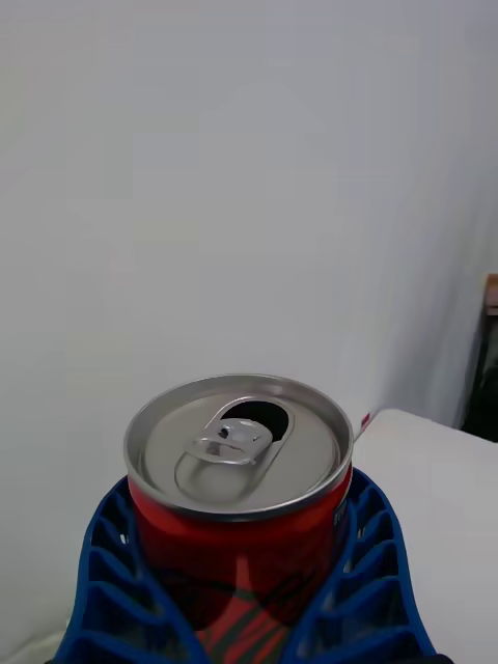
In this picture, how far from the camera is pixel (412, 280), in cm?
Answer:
85.2
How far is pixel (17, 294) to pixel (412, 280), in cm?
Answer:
77.6
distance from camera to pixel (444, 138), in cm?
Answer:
78.1
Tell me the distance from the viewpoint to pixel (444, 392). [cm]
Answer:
141.3
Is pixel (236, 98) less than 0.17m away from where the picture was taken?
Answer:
no
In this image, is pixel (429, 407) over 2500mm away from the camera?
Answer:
no
